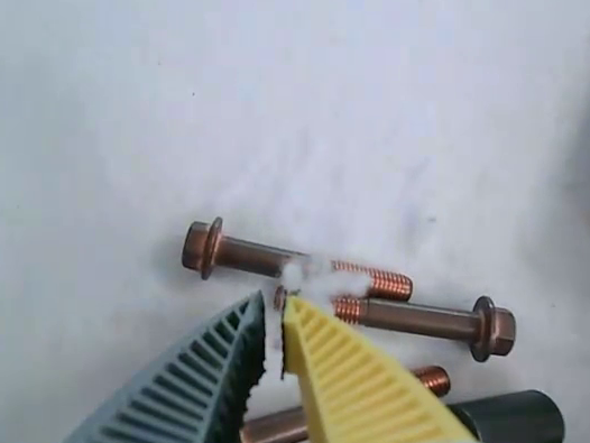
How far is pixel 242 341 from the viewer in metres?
0.112

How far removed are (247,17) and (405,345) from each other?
0.137 m

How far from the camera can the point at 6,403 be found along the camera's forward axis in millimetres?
152

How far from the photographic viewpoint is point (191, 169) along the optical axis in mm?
177

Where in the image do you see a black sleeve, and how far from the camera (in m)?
(508,421), 0.138 m

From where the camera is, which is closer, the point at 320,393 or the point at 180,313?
the point at 320,393

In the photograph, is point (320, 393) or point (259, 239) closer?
point (320, 393)

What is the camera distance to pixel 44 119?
0.183 m

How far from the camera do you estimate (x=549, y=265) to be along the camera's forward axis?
0.168 meters

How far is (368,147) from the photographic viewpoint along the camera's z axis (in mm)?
181

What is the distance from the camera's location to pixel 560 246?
17.0 centimetres

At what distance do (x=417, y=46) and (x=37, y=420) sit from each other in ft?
0.599

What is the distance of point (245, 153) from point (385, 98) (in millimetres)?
56

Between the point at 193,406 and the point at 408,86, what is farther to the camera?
the point at 408,86

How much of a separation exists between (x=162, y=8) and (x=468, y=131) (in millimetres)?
128

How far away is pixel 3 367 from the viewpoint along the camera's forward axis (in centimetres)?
15.5

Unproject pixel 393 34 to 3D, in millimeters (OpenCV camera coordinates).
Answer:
(39, -74, 198)

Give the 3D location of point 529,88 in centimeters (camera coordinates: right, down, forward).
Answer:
(8.9, -5.0, 19.1)
